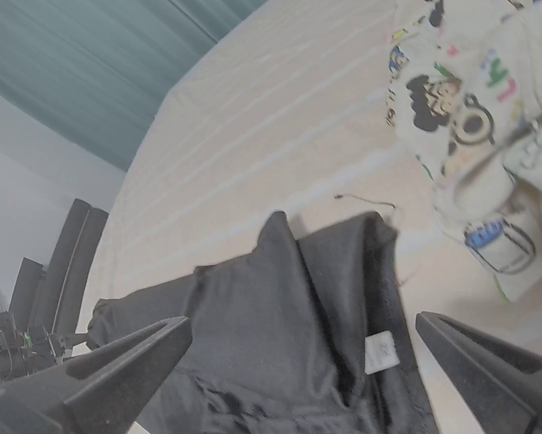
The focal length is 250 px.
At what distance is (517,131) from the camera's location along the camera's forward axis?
6.5 cm

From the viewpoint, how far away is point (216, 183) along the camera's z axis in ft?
1.18

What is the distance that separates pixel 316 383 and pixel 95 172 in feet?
8.75

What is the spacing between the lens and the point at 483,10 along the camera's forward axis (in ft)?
0.25

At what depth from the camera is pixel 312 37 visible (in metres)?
0.37

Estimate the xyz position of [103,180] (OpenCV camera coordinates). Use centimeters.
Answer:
(-165.3, -32.6, 216.6)

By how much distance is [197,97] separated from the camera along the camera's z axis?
696 mm

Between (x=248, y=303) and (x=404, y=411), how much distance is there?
0.473 feet

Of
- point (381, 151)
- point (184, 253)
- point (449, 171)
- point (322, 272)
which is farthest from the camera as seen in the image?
point (184, 253)

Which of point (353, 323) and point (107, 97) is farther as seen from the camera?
point (107, 97)

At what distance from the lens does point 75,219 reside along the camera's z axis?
1.87 m

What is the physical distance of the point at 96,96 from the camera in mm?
1630

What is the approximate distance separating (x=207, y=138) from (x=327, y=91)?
0.884 ft

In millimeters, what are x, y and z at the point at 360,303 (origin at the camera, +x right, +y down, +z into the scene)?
(55, 55, 145)

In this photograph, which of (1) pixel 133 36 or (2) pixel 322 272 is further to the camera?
(1) pixel 133 36

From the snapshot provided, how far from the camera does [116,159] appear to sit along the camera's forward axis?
7.449ft

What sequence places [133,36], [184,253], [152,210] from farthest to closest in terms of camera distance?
[133,36] > [152,210] > [184,253]

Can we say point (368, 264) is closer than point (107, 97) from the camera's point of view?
Yes

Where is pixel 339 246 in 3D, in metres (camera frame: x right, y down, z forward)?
(0.045, 0.020, 0.159)

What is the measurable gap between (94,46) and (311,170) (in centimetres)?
199.1

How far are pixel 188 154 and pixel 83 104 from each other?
1.99 meters

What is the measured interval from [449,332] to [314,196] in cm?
16.9

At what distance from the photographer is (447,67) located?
11.0 cm
